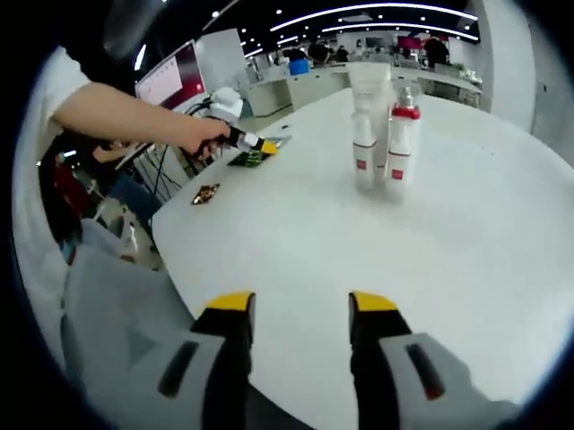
[request] how far between the tall white tube seen at 369,90 and the red label seen at 361,165
[reply] 106 millimetres
[request] How far from the camera would you say the small dark wrapper seen at 204,193 is?
[reply] 394 millimetres
[request] Which is nearest the camera out of pixel 383,181 and the red label seen at 361,165?
[reply] The red label seen at 361,165
[request] What's the camera depth reading for the tall white tube seen at 369,90?
[reply] 192 millimetres
